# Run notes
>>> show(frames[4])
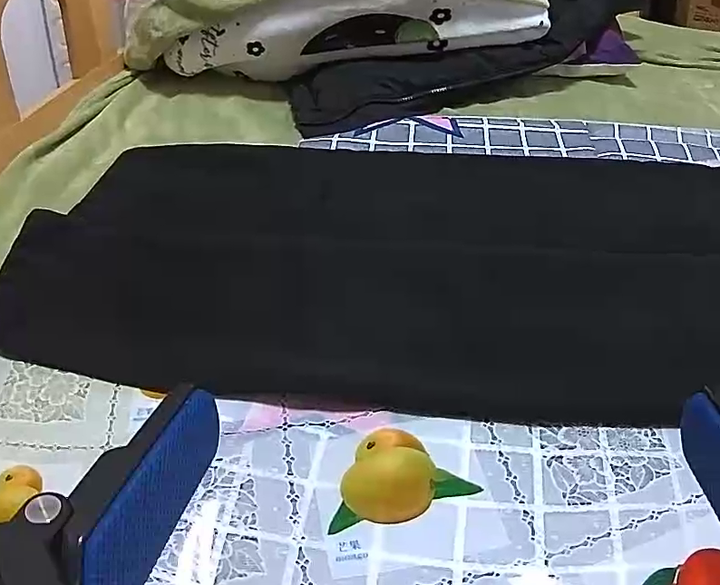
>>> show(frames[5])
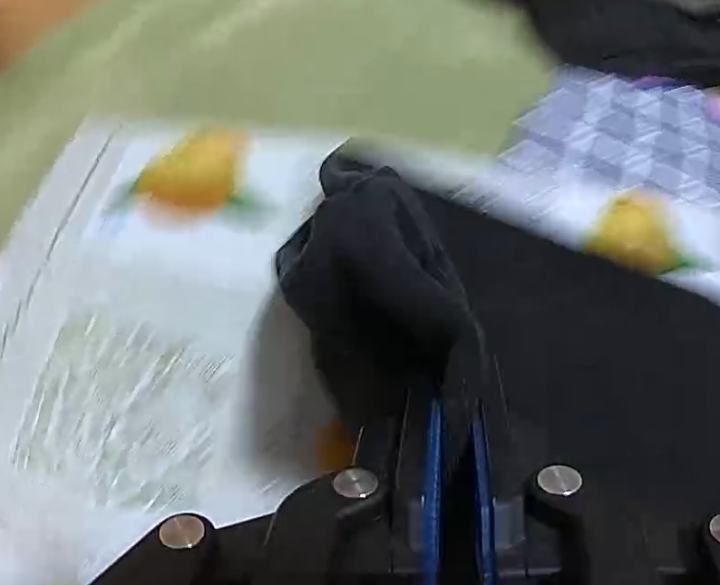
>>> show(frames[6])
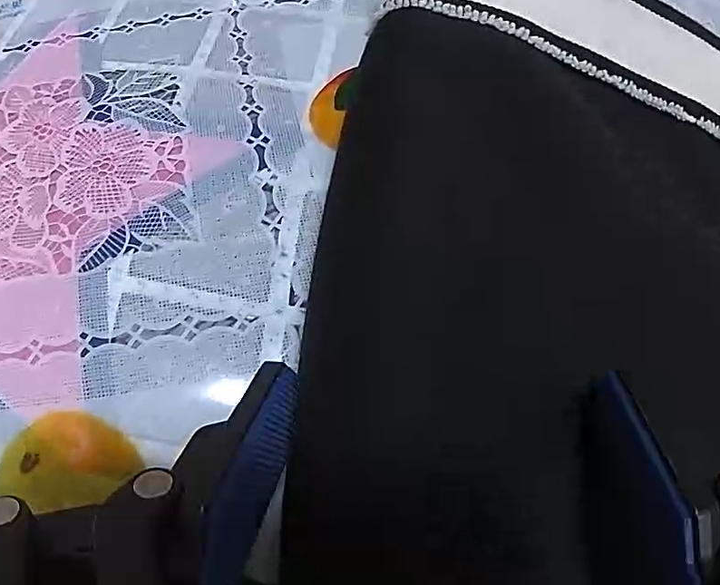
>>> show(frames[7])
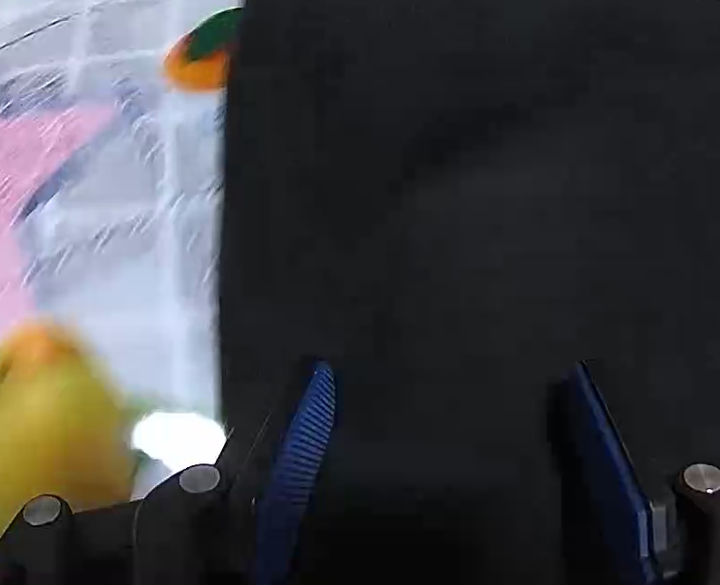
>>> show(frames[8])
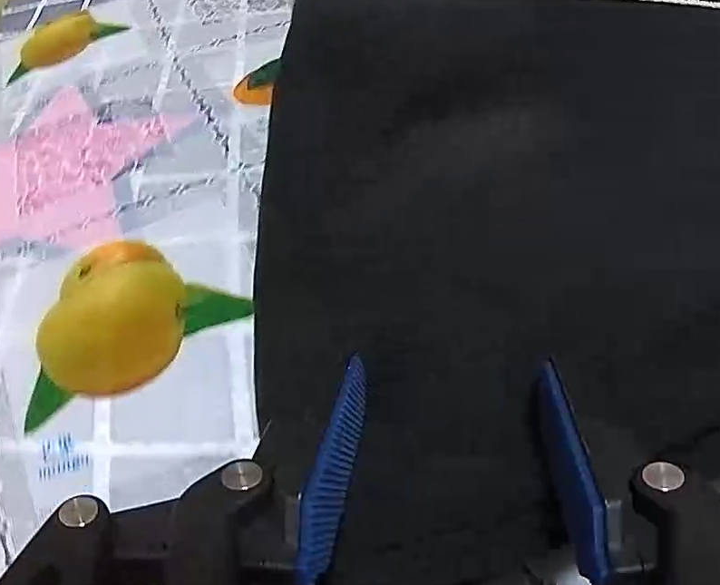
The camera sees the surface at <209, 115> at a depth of twenty-five centimetres.
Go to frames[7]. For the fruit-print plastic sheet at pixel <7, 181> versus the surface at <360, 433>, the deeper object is the fruit-print plastic sheet at pixel <7, 181>.
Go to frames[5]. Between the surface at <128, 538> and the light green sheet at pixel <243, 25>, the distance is thirty-eight centimetres.
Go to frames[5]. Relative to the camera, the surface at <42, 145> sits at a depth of twenty-nine centimetres.
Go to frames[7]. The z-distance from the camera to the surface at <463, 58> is fifteen centimetres.
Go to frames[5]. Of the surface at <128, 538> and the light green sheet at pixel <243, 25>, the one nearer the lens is the surface at <128, 538>.
